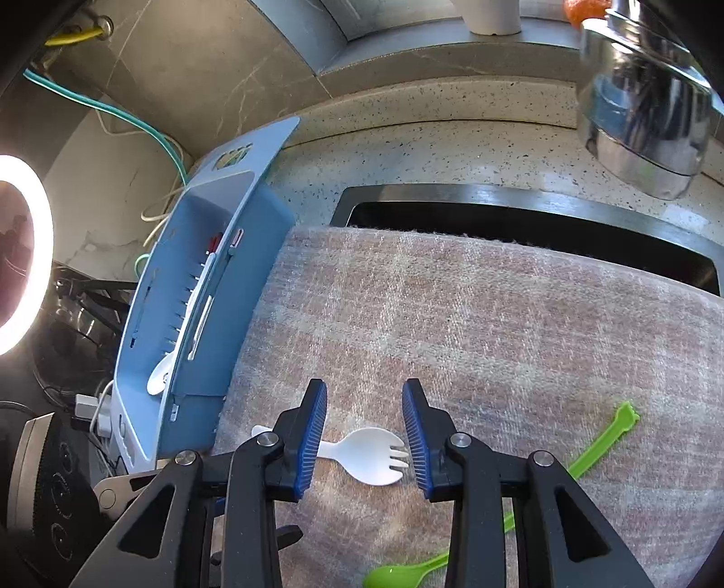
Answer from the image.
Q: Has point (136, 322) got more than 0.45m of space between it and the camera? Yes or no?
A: No
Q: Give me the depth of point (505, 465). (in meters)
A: 0.067m
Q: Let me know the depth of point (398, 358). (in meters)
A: 0.146m
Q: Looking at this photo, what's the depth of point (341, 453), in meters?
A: 0.140m
